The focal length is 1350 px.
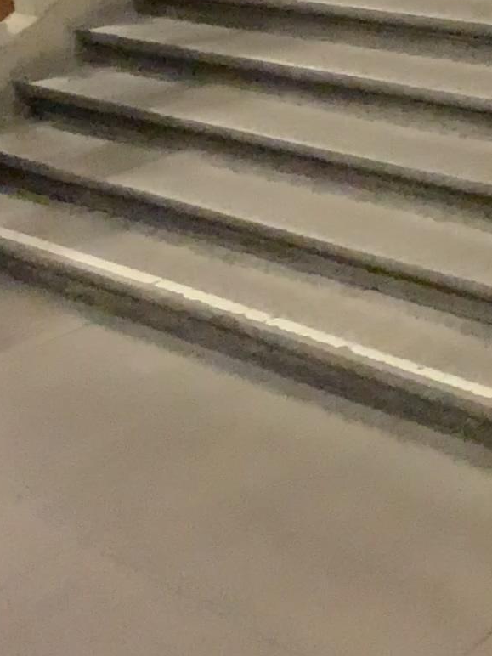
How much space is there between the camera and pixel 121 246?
4.20 m

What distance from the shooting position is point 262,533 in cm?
298

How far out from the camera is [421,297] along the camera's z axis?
3.73 metres

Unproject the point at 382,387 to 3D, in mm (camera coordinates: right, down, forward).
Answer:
(349, 150, 3453)

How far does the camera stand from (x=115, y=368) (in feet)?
12.5

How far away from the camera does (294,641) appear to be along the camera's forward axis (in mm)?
2632

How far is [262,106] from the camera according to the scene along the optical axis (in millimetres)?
4386

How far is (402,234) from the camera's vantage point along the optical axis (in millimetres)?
3782

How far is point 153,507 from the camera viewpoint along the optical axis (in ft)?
10.2

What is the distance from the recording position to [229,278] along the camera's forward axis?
392 centimetres

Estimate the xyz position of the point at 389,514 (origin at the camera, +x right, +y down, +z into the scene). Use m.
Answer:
(0.32, 0.41, 3.00)
